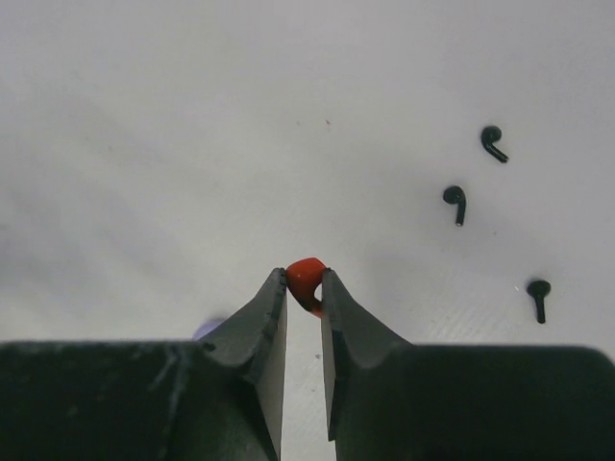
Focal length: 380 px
The spot at (230, 236) or the spot at (589, 295): which one is nearer the camera? Answer in JSON.

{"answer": "spot at (589, 295)"}

Tell me the distance from the viewpoint to the spot at (349, 89). Measure in inches. Answer in JSON.

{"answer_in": 13.2}

closer to camera: the spot at (561, 119) or the spot at (209, 312)? Answer in JSON.

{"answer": "spot at (561, 119)"}

From this vantage point, how far off is the spot at (573, 160)? Measure in inches. Answer in JSON.

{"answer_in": 11.3}

Guess how far the spot at (221, 374) is from the lens. Measure in inches. Answer in JSON.

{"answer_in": 1.7}

